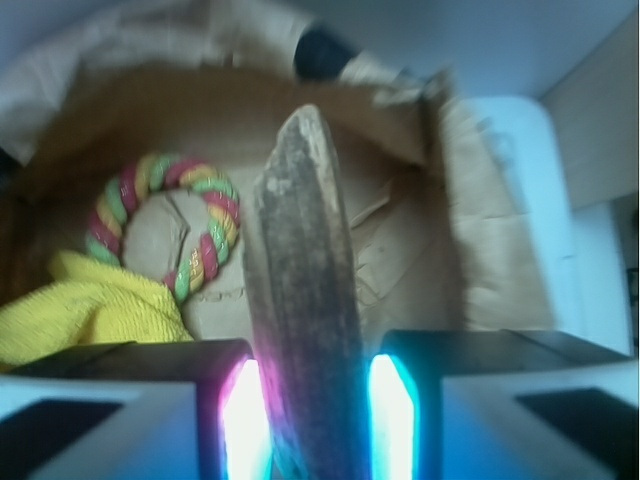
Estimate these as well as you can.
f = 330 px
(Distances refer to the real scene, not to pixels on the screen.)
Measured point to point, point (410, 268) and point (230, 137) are 0.128 m apart.
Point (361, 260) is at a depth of 0.192 m.
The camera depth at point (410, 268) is 0.189 m.
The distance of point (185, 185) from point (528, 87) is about 0.207 m.
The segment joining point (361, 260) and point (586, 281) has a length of 0.133 m.
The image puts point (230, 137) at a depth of 0.190 m.
